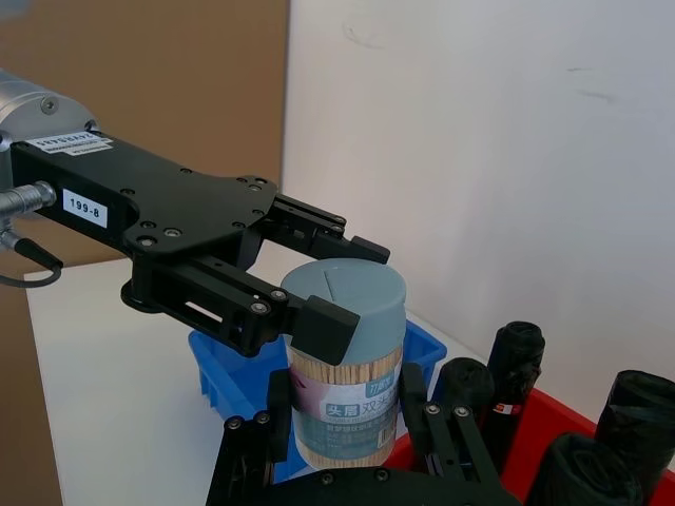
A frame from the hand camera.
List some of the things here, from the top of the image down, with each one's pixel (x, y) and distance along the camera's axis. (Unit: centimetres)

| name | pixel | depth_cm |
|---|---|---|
| black plastic bag roll | [516, 356] | 34.0 |
| black plastic bag roll | [465, 382] | 27.6 |
| blue plastic basket | [233, 384] | 38.2 |
| red plastic basket | [544, 419] | 41.0 |
| black plastic bag roll | [637, 420] | 27.8 |
| black plastic bag roll | [575, 469] | 22.5 |

